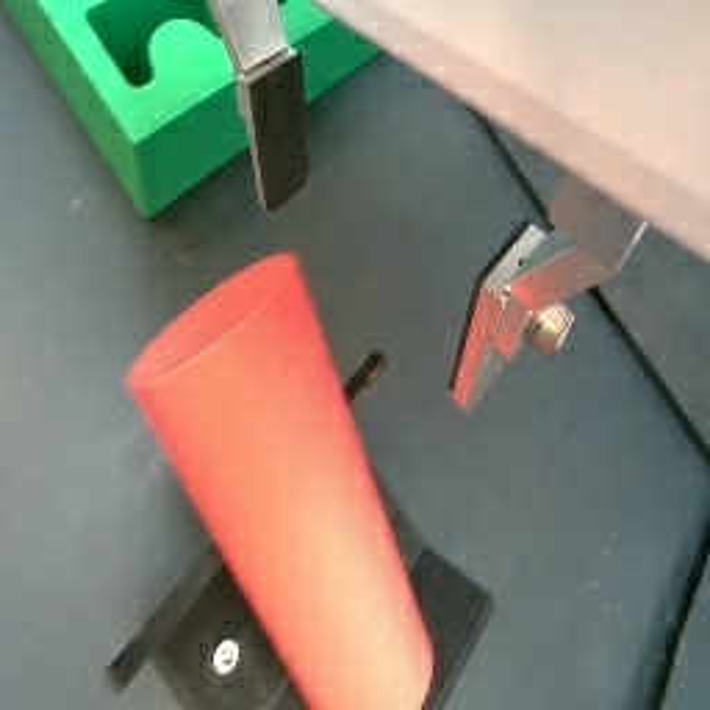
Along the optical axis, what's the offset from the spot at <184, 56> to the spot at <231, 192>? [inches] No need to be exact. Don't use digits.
Two inches.
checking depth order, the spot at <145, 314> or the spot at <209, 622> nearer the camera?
The spot at <209, 622>.
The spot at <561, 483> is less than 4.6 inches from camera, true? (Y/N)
N.
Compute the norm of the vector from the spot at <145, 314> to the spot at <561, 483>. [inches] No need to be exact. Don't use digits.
Ten inches.
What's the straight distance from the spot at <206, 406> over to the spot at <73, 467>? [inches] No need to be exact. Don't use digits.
Five inches.
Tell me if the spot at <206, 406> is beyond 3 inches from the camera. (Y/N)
Y.
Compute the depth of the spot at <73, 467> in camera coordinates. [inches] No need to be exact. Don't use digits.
Eight inches.
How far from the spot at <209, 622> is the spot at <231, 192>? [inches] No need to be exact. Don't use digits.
Seven inches.
